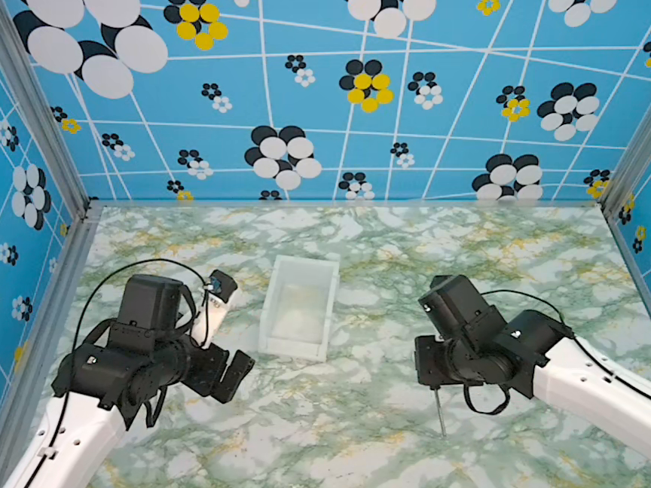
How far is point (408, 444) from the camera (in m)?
0.890
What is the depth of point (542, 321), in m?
0.586
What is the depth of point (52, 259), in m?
1.171
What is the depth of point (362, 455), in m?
0.880
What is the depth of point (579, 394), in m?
0.525
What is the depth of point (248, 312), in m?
1.050
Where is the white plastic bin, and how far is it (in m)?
(303, 288), 1.078 m
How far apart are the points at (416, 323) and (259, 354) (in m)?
0.296
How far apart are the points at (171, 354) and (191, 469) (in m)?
0.324
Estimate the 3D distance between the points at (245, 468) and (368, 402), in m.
0.227
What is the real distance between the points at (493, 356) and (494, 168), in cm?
71.4
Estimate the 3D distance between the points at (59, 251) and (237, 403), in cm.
55.9
